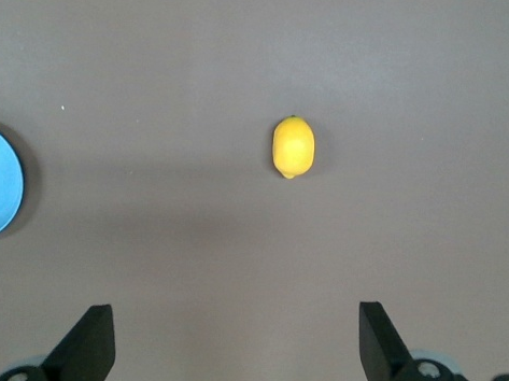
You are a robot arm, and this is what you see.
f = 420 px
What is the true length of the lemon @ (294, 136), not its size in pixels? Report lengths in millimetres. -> 88
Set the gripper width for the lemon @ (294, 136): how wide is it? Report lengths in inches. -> 2.3
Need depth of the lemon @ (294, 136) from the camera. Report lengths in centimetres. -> 59.1
